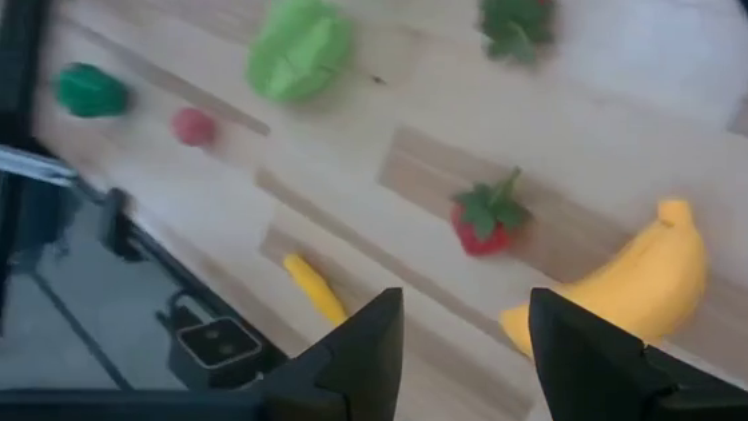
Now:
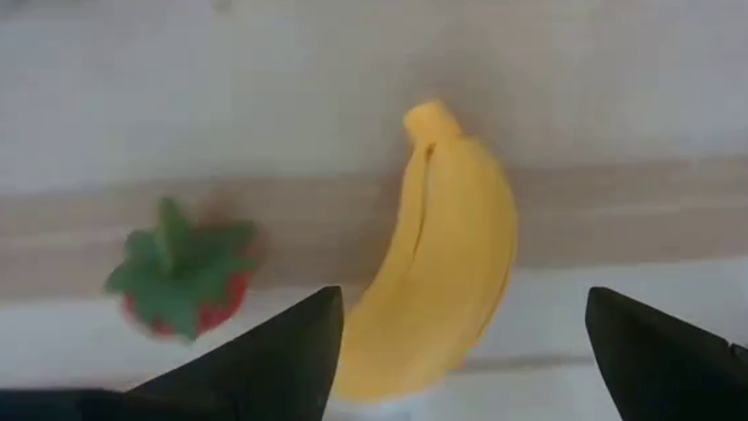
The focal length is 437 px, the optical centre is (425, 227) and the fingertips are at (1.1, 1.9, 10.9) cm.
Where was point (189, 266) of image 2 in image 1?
[497, 209]
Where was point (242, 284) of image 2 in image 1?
[502, 240]
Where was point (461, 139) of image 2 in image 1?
[692, 228]
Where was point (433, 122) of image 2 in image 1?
[679, 212]
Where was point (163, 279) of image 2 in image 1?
[484, 207]
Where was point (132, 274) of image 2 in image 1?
[470, 197]
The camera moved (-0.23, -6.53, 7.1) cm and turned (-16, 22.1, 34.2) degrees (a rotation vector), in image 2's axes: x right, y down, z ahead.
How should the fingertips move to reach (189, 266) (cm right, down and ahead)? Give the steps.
In image 1: (497, 209)
Lens distortion: small
Without the rotation = (497, 209) rotated by (16, -22.1, -34.2) degrees = (272, 97)
Parallax in y = 97 - 266 = -169 px
Pixels from centre = 97 - 227 = -130 px
Depth = (focal length * move down - pixels from centre * move ahead) / parallax = (437 * (-6.53) - (-130) * 7.1) / (-169) = (-2853.61 - (-923)) / (-169) = -1930.61 / (-169) = 11.4 cm
Right of the camera = (x - centre x) * depth / focal length = (189 - 425) * 11.4 / 437 = -6.2 cm
Down from the camera = (y - centre y) * depth / focal length = (266 - 227) * 11.4 / 437 = 1.0 cm
From the fingertips = (right, down, depth) - fingertips = (-6.2, 1.0, 11.4) - (1.1, 1.9, 10.9) = (-7.3, -0.9, 0.5) cm
Is that point where the fingertips would close? no
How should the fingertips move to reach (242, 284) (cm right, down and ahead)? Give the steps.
In image 1: (502, 240)
Lens distortion: small
Without the rotation = (502, 240) rotated by (16, -22.1, -34.2) degrees = (296, 124)
Parallax in y = 124 - 284 = -160 px
Pixels from centre = 124 - 227 = -103 px
Depth = (focal length * move down - pixels from centre * move ahead) / parallax = (437 * (-6.53) - (-103) * 7.1) / (-160) = (-2853.61 - (-731.3)) / (-160) = -2122.31 / (-160) = 13.3 cm
Right of the camera = (x - centre x) * depth / focal length = (242 - 425) * 13.3 / 437 = -5.6 cm
Down from the camera = (y - centre y) * depth / focal length = (284 - 227) * 13.3 / 437 = 1.7 cm
From the fingertips = (right, down, depth) - fingertips = (-5.6, 1.7, 13.3) - (1.1, 1.9, 10.9) = (-6.7, -0.2, 2.4) cm
Is that point where the fingertips would close? no
